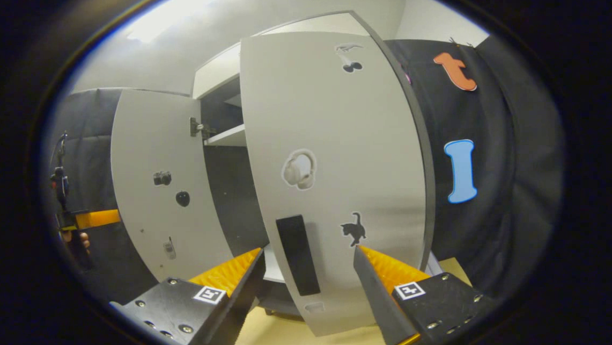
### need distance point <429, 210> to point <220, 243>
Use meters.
0.522 m

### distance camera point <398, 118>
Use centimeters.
21.2 cm

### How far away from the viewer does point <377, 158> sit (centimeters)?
21.6 cm

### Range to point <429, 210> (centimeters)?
21.4 cm

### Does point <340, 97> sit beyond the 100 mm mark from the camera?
yes

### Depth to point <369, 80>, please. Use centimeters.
20.9 cm

